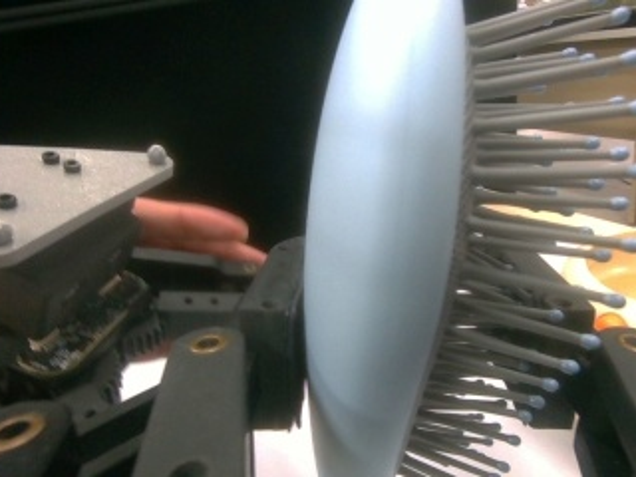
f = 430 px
In camera coordinates, the point at (165,56) has a depth of 1.115 m.
The front-to-back separation from the point at (96,257) back to the point at (142,299) is 0.027 m.
Taking depth into account, the point at (142,299) and the point at (144,134) are 1.087 m apart.
